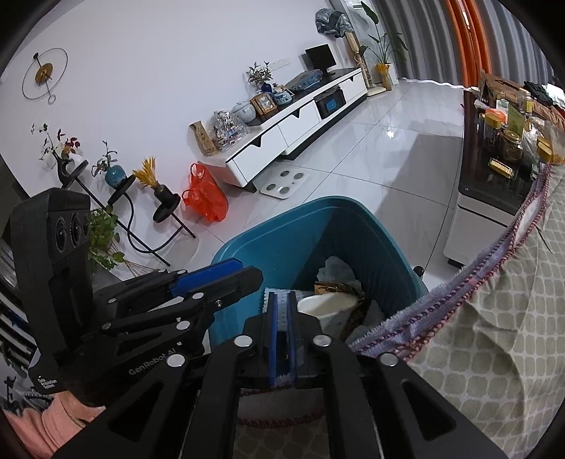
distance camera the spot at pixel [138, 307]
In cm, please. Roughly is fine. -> Roughly 13 cm
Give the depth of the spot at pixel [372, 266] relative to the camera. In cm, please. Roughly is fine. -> Roughly 24 cm
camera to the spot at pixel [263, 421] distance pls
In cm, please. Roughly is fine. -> Roughly 8 cm
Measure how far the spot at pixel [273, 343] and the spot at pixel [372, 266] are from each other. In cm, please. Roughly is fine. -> Roughly 19 cm
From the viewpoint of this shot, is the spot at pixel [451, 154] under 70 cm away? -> No
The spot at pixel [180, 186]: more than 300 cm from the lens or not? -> No
